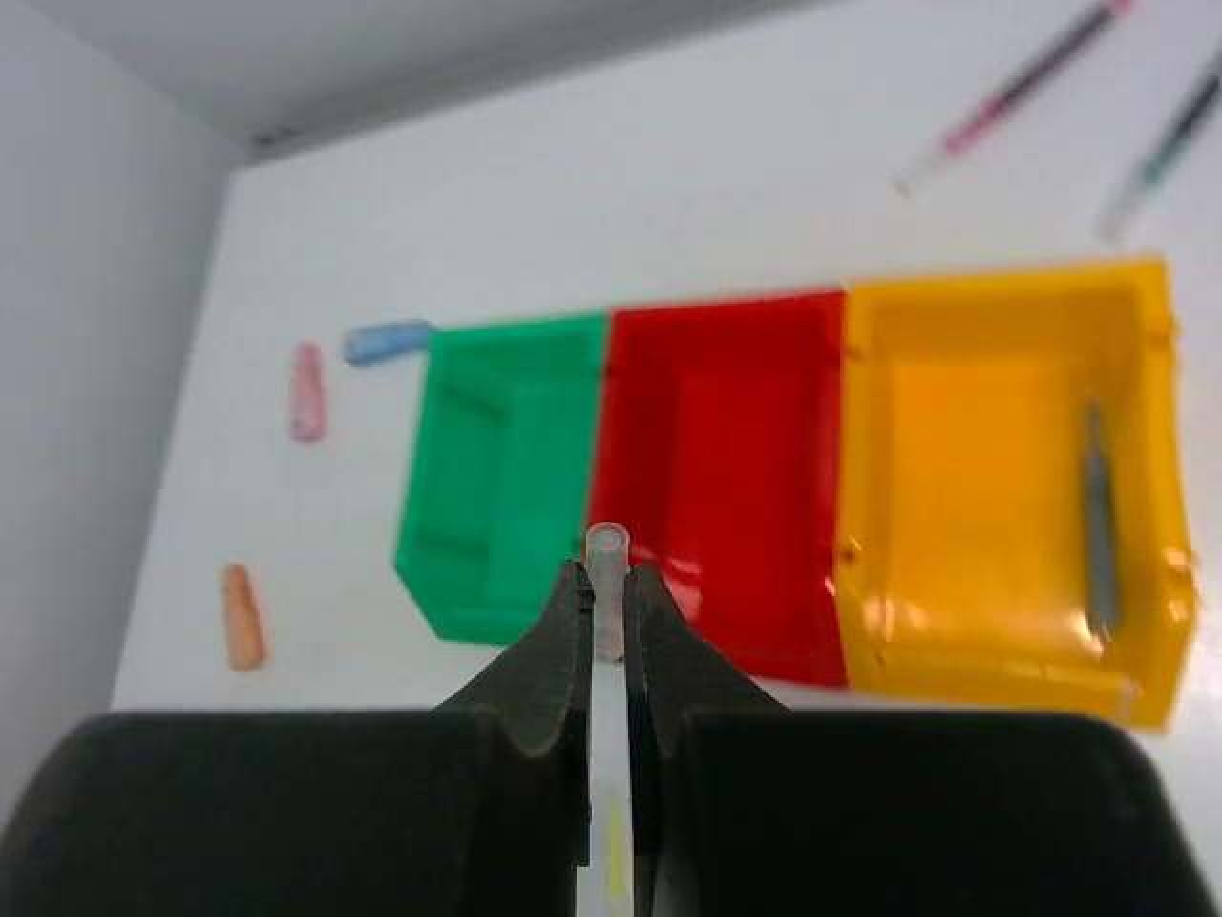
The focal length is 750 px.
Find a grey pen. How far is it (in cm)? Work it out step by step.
Pixel: (1096, 507)
Endpoints: (1095, 403), (1104, 642)
Apparent span = √((1104 − 1095)² + (642 − 403)²) = 239 px
True span ≈ 10.7 cm
Depth = focal length × true span ÷ apparent span = 750 × 10.7 ÷ 239 = 33.6 cm
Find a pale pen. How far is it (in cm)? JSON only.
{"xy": [608, 574], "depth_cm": 13.5}
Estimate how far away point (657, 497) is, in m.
0.414
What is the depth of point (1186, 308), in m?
0.340
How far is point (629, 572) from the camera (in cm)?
13.5
